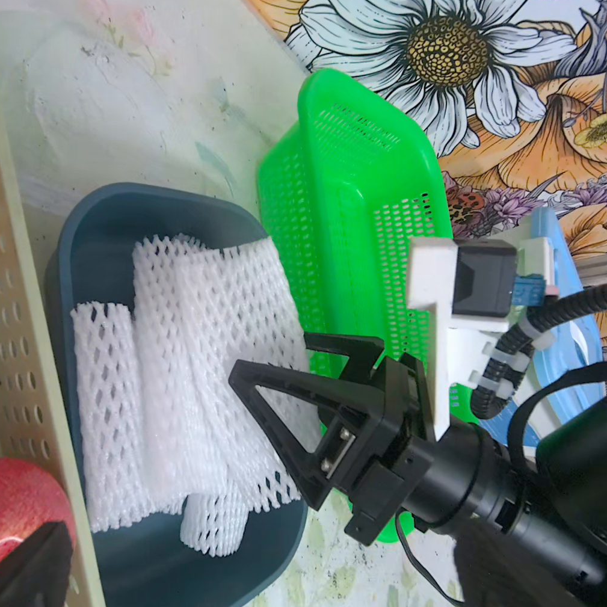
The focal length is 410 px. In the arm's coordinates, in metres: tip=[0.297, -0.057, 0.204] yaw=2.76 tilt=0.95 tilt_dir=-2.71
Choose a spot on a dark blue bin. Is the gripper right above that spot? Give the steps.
Dark blue bin: pixel (179, 591)
Spot straight below the gripper: (83, 473)
Error right in the image ≈ 0.083 m
Error up in the image ≈ -0.085 m
Image right, in the arm's axes = (cos(yaw), sin(yaw)) = (cos(2.76), sin(2.76)) = (-0.928, 0.372)
Image up, in the arm's axes = (-sin(yaw), cos(yaw)) = (-0.372, -0.928)
Move = error right · image right + error up · image up = 0.083 · (-0.928, 0.372) + (-0.085) · (-0.372, -0.928) = (-0.045, 0.110) m
Target = tip + move = (0.297, -0.057) + (-0.045, 0.110) = (0.252, 0.053) m
Distance to move = √((-0.045)² + 0.110²) = 0.119 m
Lined up (within 0.02 m)? 0.119 ≥ 0.02, so no
